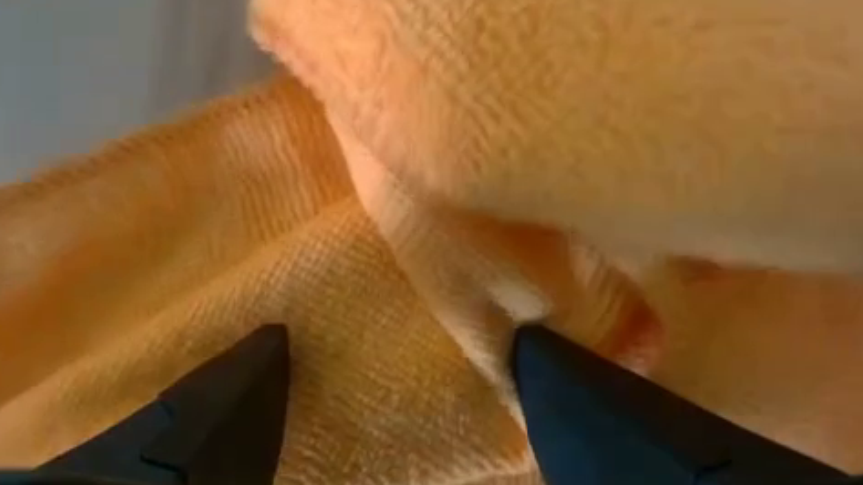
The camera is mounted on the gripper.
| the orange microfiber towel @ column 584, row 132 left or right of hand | Right. |
